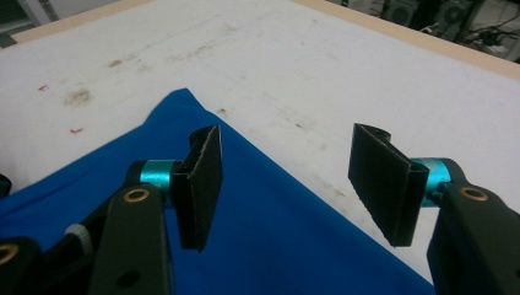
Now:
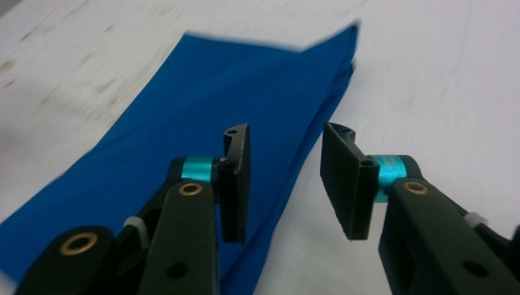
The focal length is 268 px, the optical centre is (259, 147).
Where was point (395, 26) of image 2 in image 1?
out of view
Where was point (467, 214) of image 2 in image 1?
on the gripper
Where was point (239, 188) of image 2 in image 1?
on the gripper
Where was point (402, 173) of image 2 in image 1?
on the gripper
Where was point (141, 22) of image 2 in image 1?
[268, 127]
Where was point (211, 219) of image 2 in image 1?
on the gripper
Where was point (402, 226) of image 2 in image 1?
on the gripper
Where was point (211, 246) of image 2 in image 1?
on the gripper
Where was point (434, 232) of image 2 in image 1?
on the gripper
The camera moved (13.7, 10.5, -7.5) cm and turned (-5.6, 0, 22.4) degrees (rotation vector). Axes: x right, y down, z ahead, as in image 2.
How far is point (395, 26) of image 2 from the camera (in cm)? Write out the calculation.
Match in image 1: out of view, so can't triangulate
Estimated depth ≈ 20.1 cm
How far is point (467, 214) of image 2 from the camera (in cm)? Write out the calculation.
Match in image 1: it moves with the camera, so can't triangulate
Estimated depth ≈ 6.5 cm
